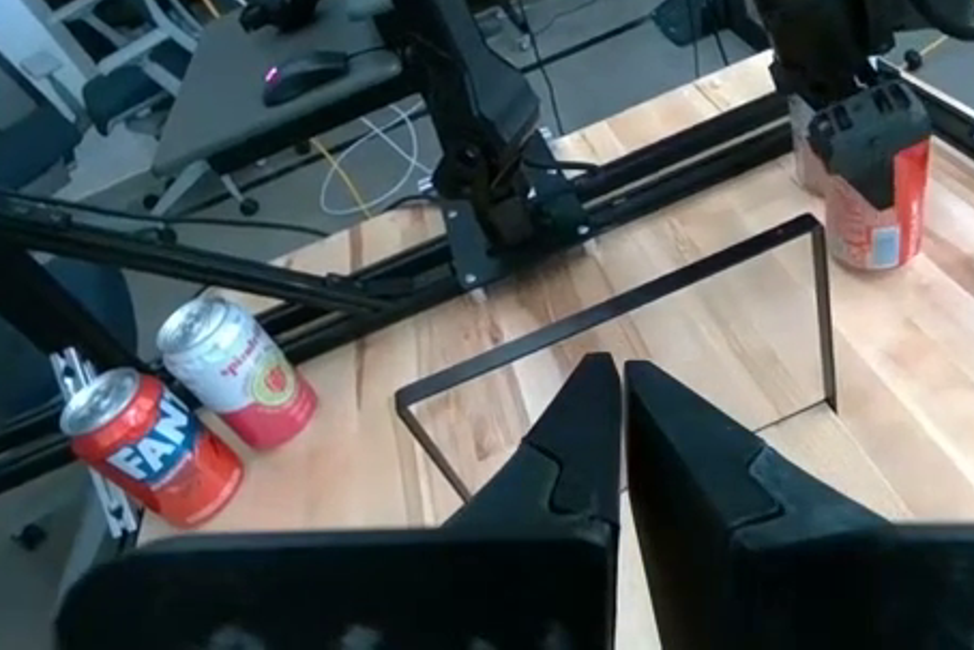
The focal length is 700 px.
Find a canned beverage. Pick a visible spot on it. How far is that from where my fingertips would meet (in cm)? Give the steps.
Where the fingertips would meet: at (636, 381), depth: about 10.9 cm
Canned beverage: at (224, 357), depth: about 49.1 cm
Forward = object depth - fingertip depth = 49.1 - 10.9 = 38.2 cm
Right of the fingertips: about -25.6 cm
Down from the fingertips: about 4.8 cm
Distance = sqrt(forward^2 + right^2 + down^2) = sqrt(38.2^2 + (-25.6)^2 + 4.8^2) = 46.2 cm
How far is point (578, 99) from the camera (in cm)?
261.1
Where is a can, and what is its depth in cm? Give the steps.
Pixel: (142, 438)
Opposite edges: (85, 386), (215, 511)
Size in the image = sqrt((215 - 85)^2 + (511 - 386)^2) = 180 px
Actual size: about 12.7 cm
Distance from the camera = focal length * actual size / size in the image = 700 * 12.7 / 180 = 49.4 cm
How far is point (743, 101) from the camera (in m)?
0.71
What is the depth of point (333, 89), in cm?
92.0
